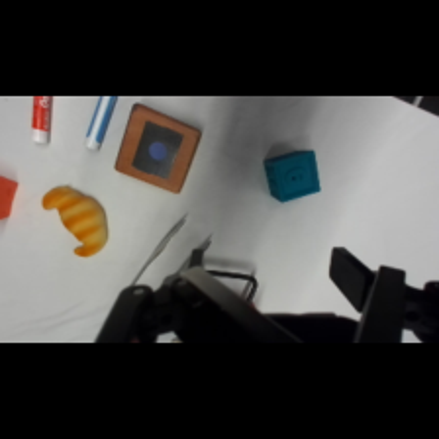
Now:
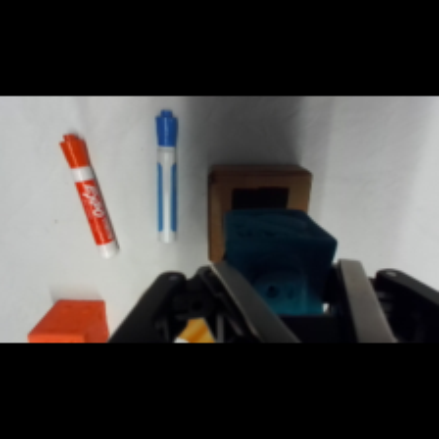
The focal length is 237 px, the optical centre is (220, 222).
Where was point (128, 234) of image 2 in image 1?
[61, 133]
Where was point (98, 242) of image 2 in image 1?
[35, 126]
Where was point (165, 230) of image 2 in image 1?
[91, 137]
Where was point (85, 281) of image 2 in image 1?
[8, 158]
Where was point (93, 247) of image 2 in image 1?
[27, 130]
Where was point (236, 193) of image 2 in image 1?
[148, 124]
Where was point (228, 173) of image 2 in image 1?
[147, 109]
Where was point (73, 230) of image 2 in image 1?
[16, 112]
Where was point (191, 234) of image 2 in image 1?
[111, 152]
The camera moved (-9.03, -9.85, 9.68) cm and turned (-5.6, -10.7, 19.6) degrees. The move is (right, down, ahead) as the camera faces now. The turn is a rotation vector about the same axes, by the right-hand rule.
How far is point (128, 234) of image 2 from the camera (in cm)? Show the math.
Match in image 1: (61, 133)
Lens distortion: small
Without the rotation = (61, 133) rotated by (5.6, 10.7, -19.6) degrees = (93, 165)
Parallax in y = 165 - 234 = -69 px
Pixels from centre = 165 - 222 = -57 px
Depth = (focal length * move down - pixels from centre * move ahead) / parallax = (237 * (-9.85) - (-57) * 9.68) / (-69) = (-2334.45 - (-551.76)) / (-69) = -1782.69 / (-69) = 25.8 cm
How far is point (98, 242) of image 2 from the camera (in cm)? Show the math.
Match in image 1: (35, 126)
Lens distortion: small
Without the rotation = (35, 126) rotated by (5.6, 10.7, -19.6) degrees = (71, 168)
Parallax in y = 168 - 242 = -74 px
Pixels from centre = 168 - 222 = -54 px
Depth = (focal length * move down - pixels from centre * move ahead) / parallax = (237 * (-9.85) - (-54) * 9.68) / (-74) = (-2334.45 - (-522.72)) / (-74) = -1811.73 / (-74) = 24.5 cm
